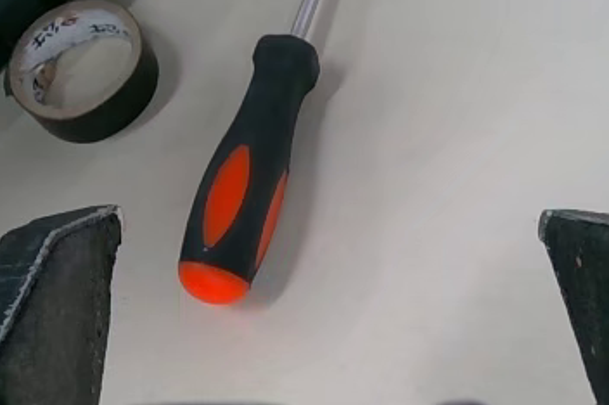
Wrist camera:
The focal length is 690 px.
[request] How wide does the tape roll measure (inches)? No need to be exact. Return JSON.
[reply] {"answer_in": 2}
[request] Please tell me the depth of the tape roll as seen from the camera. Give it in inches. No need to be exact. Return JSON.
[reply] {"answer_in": 10}
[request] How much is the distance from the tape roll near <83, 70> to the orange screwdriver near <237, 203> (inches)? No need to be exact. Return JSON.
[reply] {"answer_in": 3}
